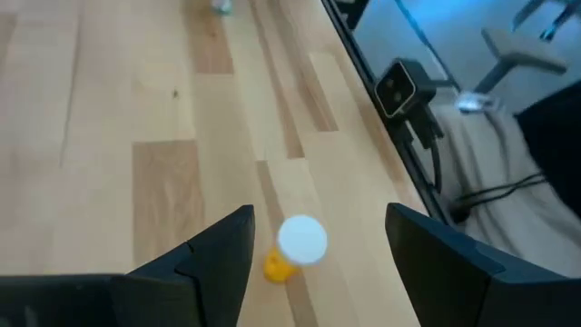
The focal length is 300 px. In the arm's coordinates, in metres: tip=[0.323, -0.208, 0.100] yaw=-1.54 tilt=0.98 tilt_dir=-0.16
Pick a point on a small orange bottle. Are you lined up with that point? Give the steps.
Small orange bottle: pixel (292, 247)
Going straight down, the gripper lands at: (288, 255)
Error right in the picture ≈ 0.002 m
Error up in the picture ≈ 0.004 m
Picture right, in the arm's axes = (cos(yaw), sin(yaw)) = (cos(-1.54), sin(-1.54)) = (0.031, -1.000)
Picture up, in the arm's axes = (-sin(yaw), cos(yaw)) = (1.000, 0.031)
Move = error right × picture right + error up × picture up = 0.002 × (0.031, -1.000) + 0.004 × (1.000, 0.031) = (0.004, -0.002) m
Target = tip + move = (0.323, -0.208) + (0.004, -0.002) = (0.327, -0.210) m
Length of the move = √(0.004² + (-0.002)²) = 0.004 m
Lined up (within 0.02 m)? 0.004 < 0.02, so yes
